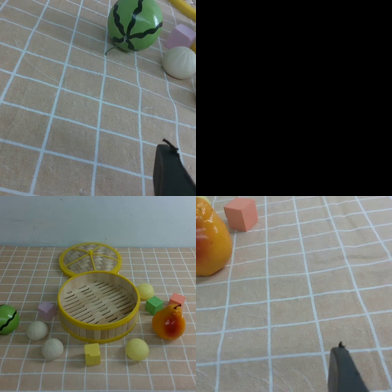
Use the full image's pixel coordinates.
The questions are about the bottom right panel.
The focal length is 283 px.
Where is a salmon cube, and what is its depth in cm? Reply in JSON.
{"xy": [241, 214], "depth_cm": 40.6}
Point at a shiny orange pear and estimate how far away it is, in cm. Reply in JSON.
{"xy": [200, 241], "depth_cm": 31.9}
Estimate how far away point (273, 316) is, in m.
0.29
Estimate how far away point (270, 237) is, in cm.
40.4
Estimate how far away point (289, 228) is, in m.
0.41
